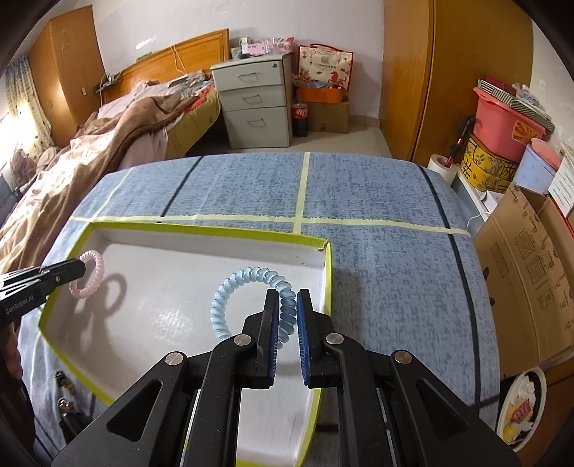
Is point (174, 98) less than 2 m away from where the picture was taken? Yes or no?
yes
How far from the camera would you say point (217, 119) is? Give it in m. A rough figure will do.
1.16 m
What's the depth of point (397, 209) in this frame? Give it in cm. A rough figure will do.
20 cm
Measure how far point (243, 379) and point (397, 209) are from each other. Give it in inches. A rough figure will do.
8 in
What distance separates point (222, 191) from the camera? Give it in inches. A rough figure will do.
9 in
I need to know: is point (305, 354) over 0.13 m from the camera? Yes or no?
no
